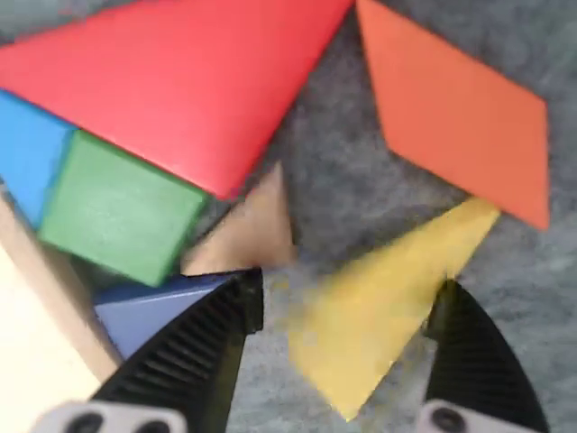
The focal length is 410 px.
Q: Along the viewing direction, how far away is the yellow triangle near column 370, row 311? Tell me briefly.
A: Depth: 119mm.
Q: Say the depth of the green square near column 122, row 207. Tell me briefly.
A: 110mm.
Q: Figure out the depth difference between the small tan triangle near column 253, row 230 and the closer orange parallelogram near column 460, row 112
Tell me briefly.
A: Roughly 23mm.
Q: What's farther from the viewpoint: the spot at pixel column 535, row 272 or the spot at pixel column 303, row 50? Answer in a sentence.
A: It would be the spot at pixel column 535, row 272.
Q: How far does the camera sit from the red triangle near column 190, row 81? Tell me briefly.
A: 98mm, roughly.
